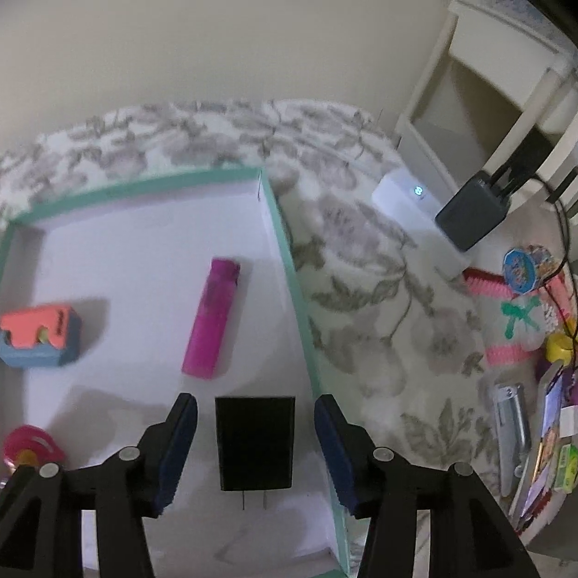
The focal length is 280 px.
Depth comparison between the black plug charger and the dark power brick: which is farther?
the dark power brick

distance from the pink lighter at pixel (213, 319) to the coral-and-blue toy block at pixel (38, 340)?
122 mm

will need to grip the pink lighter, how wide is it
20 mm

Between the pink helmet and the coral-and-blue toy block, which is further from where the shot was taken?
the coral-and-blue toy block

